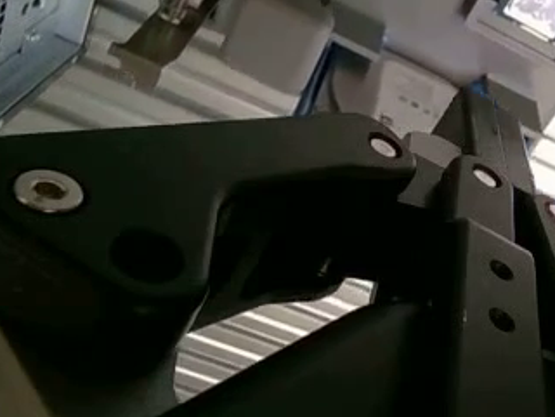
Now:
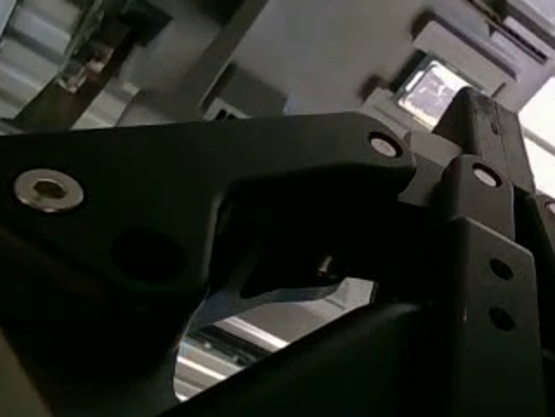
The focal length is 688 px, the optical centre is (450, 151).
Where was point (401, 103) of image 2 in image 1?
[507, 11]
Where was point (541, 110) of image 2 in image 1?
out of view
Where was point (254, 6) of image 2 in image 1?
out of view
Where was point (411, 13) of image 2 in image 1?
out of view
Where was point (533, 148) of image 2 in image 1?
out of view
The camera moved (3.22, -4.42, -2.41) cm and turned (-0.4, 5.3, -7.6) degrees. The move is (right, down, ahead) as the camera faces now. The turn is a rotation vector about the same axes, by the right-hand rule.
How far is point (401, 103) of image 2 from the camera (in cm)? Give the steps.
Match in image 1: (507, 11)
Lens distortion: small
Without the rotation = (507, 11) rotated by (0.4, -5.3, 7.6) degrees = (462, 11)
Disparity in y = 11 - 103 = -92 px
Pixels from centre = 11 - 151 = -140 px
Depth = (focal length * move down - pixels from centre * move ahead) / disparity = (688 * (-4.42) - (-140) * (-2.41)) / (-92) = (-3040.96 - 337.4) / (-92) = -3378.36 / (-92) = 36.7 cm
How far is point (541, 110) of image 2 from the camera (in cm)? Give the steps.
Match in image 1: out of view, so can't triangulate
Depth by eye ≈ 39.1 cm
